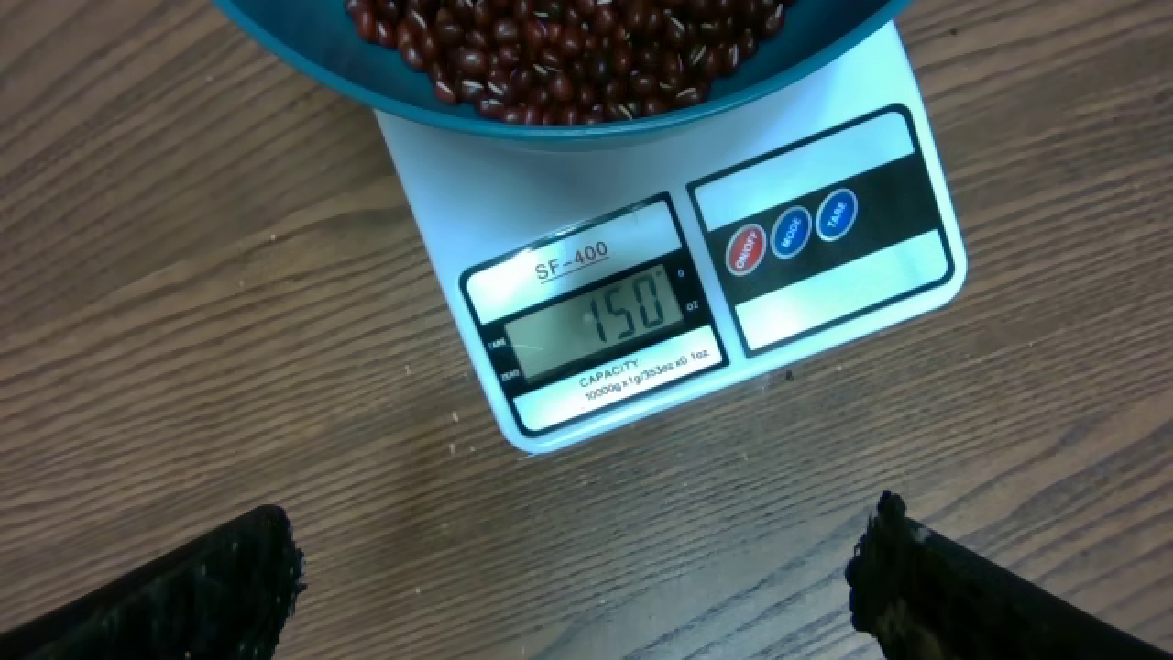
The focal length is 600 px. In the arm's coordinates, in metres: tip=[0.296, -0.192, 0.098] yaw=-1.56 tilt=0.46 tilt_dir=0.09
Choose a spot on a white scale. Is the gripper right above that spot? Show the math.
White scale: at (662, 264)
Spot straight below the gripper: (597, 440)
Gap right in the image ≈ 0.020 m
Gap up in the image ≈ 0.054 m
Image right, in the arm's axes = (cos(yaw), sin(yaw)) = (cos(-1.56), sin(-1.56)) = (0.011, -1.000)
Image up, in the arm's axes = (-sin(yaw), cos(yaw)) = (1.000, 0.011)
Move = gap right · image right + gap up · image up = 0.020 · (0.011, -1.000) + 0.054 · (1.000, 0.011) = (0.054, -0.019) m
Goal = tip + move = (0.296, -0.192) + (0.054, -0.019) = (0.350, -0.211) m
Distance to move = √(0.054² + (-0.019)²) = 0.057 m
Lined up (within 0.02 m)? 0.057 ≥ 0.02, so no
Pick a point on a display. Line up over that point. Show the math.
Display: at (629, 308)
Spot straight below the gripper: (597, 440)
Gap right in the image ≈ 0.010 m
Gap up in the image ≈ 0.041 m
Image right, in the arm's axes = (cos(yaw), sin(yaw)) = (cos(-1.56), sin(-1.56)) = (0.011, -1.000)
Image up, in the arm's axes = (-sin(yaw), cos(yaw)) = (1.000, 0.011)
Move = gap right · image right + gap up · image up = 0.010 · (0.011, -1.000) + 0.041 · (1.000, 0.011) = (0.041, -0.010) m
Goal = tip + move = (0.296, -0.192) + (0.041, -0.010) = (0.337, -0.202) m
Distance to move = √(0.041² + (-0.010)²) = 0.042 m
Already lined up (within 0.02 m)? 0.042 ≥ 0.02, so no
